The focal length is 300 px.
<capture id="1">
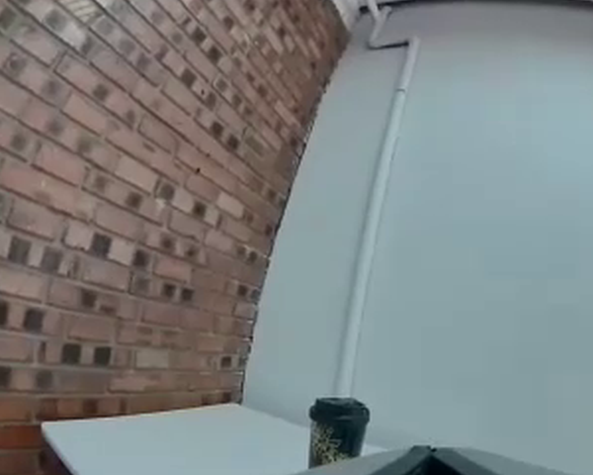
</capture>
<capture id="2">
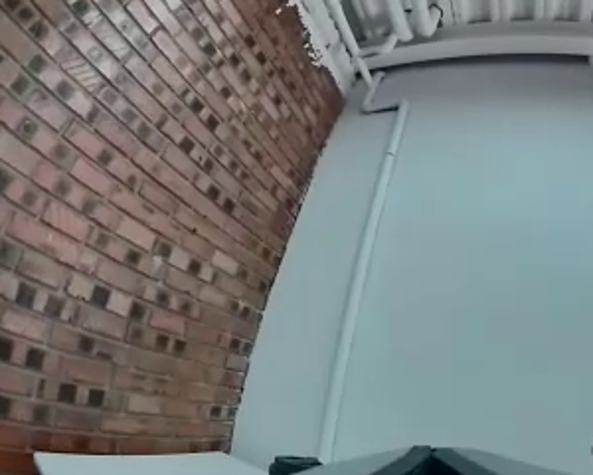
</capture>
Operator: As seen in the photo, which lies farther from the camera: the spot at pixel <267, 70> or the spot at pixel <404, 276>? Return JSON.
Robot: {"estimate": "spot at pixel <267, 70>"}
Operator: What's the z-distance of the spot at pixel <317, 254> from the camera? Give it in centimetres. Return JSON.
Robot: {"estimate_cm": 117.0}
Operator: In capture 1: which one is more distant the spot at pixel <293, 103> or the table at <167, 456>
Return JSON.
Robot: {"estimate": "spot at pixel <293, 103>"}
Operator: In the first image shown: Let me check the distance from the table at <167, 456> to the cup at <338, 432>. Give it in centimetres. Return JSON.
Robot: {"estimate_cm": 39.8}
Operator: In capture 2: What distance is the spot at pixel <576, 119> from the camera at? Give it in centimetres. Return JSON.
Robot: {"estimate_cm": 83.1}
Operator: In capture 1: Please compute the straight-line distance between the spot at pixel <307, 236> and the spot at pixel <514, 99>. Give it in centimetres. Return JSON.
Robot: {"estimate_cm": 90.0}
